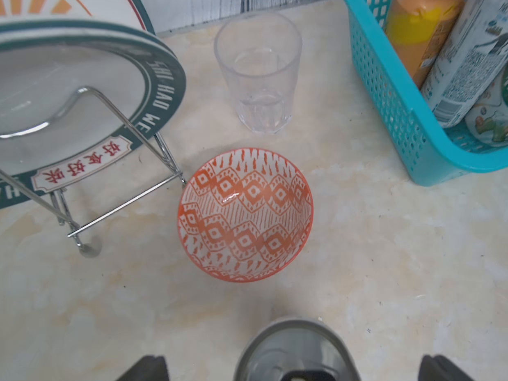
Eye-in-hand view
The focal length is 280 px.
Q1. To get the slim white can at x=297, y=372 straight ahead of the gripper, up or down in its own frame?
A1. down

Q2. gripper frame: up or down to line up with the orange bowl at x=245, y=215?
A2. down

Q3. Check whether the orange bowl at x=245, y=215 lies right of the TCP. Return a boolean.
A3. false

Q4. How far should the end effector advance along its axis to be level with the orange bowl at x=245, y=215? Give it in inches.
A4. 7.1

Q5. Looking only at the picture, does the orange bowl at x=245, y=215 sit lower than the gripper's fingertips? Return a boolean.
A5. false

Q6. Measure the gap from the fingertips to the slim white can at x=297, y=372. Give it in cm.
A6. 2.4

